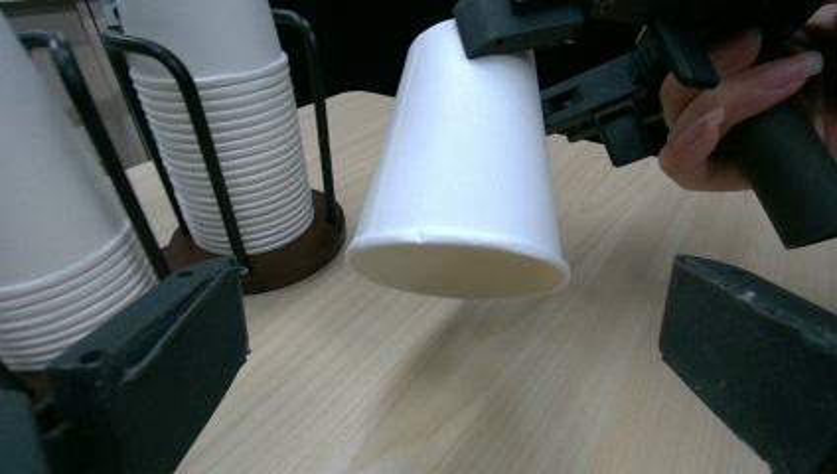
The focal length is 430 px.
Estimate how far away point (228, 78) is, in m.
0.194
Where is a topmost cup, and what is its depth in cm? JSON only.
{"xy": [216, 34], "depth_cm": 18.7}
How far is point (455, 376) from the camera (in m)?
0.193
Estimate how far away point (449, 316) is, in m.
0.223
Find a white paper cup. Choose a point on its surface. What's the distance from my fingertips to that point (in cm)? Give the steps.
Where the fingertips would meet: pixel (455, 265), depth ≈ 11.4 cm
White paper cup: pixel (456, 239), depth ≈ 12.1 cm
Ahead = object depth - fingertip depth = 12.1 - 11.4 = 0.7 cm
Right of the fingertips ≈ 0.1 cm
Down from the fingertips ≈ -0.7 cm
Distance = sqrt(ahead^2 + right^2 + down^2) = sqrt(0.7^2 + 0.1^2 + (-0.7)^2) = 1.0 cm
